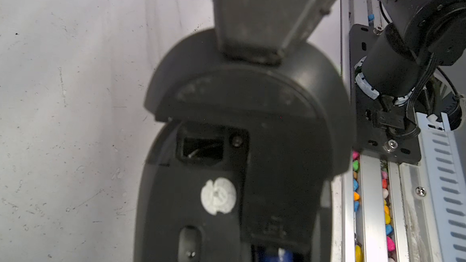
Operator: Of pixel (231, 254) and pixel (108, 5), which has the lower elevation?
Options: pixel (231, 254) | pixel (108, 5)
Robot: pixel (108, 5)
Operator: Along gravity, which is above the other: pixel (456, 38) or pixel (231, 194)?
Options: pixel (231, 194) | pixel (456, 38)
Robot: pixel (231, 194)
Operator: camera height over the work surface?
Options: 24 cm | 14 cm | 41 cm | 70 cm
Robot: 24 cm
